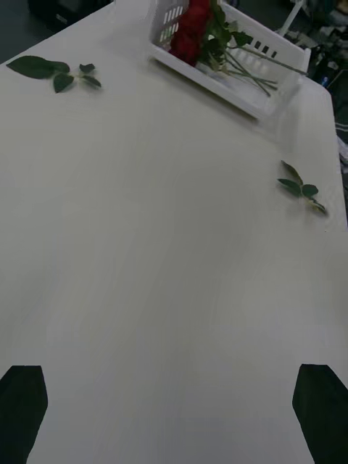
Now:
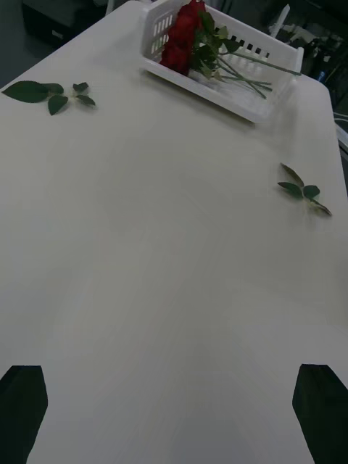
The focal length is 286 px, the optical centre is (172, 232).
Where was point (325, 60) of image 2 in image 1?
[329, 66]
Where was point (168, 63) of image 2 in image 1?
[177, 53]
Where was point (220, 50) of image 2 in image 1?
[229, 44]
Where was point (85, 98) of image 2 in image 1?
[92, 80]
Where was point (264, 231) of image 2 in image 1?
[262, 225]
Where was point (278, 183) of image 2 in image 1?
[278, 180]
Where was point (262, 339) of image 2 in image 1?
[255, 329]
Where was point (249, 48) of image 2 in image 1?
[257, 46]
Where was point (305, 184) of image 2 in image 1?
[304, 183]
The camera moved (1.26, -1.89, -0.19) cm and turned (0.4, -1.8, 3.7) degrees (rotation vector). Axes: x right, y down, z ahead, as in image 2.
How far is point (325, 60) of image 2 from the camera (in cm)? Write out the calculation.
Match in image 1: (329, 66)
Lens distortion: small
Without the rotation = (329, 66) rotated by (-0.4, 1.8, -3.7) degrees = (329, 56)
Disparity in x = 329 − 325 = 4 px, too small to triangulate
Estimated depth ≈ 117.0 cm
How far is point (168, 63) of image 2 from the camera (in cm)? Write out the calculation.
Match in image 1: (177, 53)
Lens distortion: small
Without the rotation = (177, 53) rotated by (-0.4, 1.8, -3.7) degrees = (174, 55)
Disparity in y = 55 − 63 = -8 px, too small to triangulate
Estimated depth ≈ 66.2 cm
